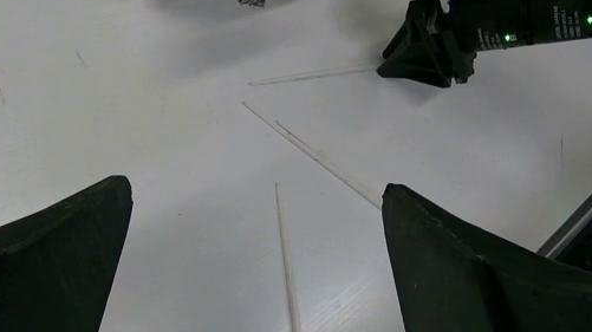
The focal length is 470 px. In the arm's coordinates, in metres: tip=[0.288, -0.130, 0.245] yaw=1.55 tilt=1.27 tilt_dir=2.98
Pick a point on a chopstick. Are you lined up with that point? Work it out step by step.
Chopstick: at (291, 311)
Where the gripper would land if it went straight down: (137, 257)
Gap right in the image ≈ 0.131 m
Gap up in the image ≈ -0.037 m
Image right, in the arm's axes = (cos(yaw), sin(yaw)) = (cos(1.55), sin(1.55)) = (0.021, 1.000)
Image up, in the arm's axes = (-sin(yaw), cos(yaw)) = (-1.000, 0.021)
Move = gap right · image right + gap up · image up = 0.131 · (0.021, 1.000) + (-0.037) · (-1.000, 0.021) = (0.040, 0.130) m
Target = tip + move = (0.288, -0.130) + (0.040, 0.130) = (0.328, 0.000) m
Distance to move = √(0.040² + 0.130²) = 0.136 m
Lined up (within 0.02 m)? 0.136 ≥ 0.02, so no
